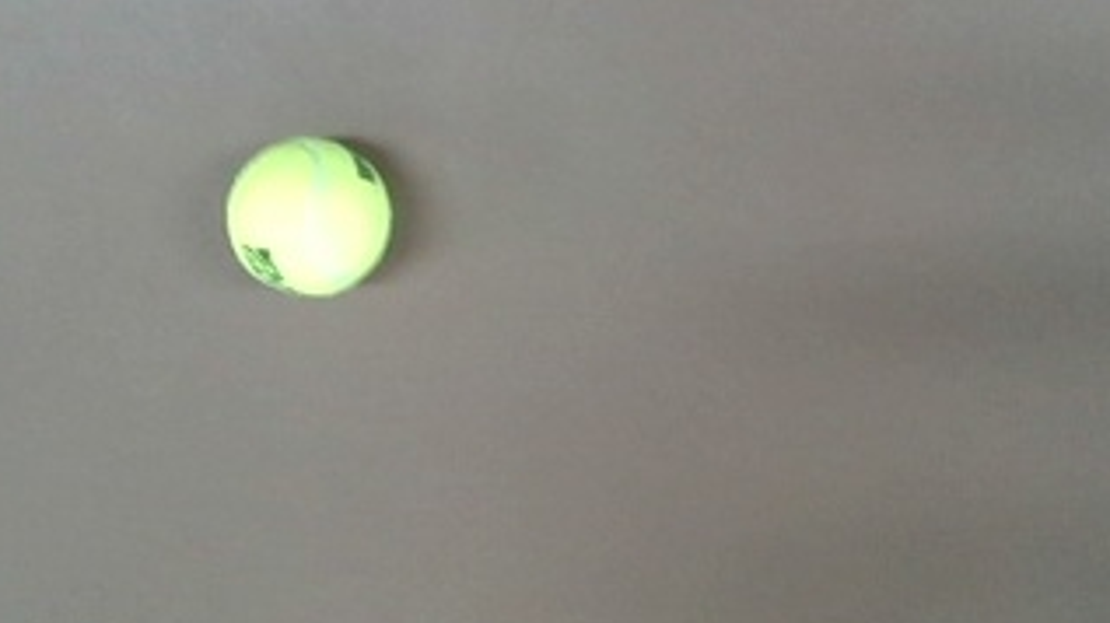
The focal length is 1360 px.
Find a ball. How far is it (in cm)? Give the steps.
Position in the image: (309, 201)
Endpoints: (229, 217), (390, 217)
Size in the image = 390 − 229 = 161 px
Real size ≈ 6.7 cm
Distance = focal length × real size / size in the image = 1360 × 6.7 / 161 = 56.6 cm
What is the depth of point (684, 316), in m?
0.618
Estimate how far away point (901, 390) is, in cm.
62.0
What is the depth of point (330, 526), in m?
0.641
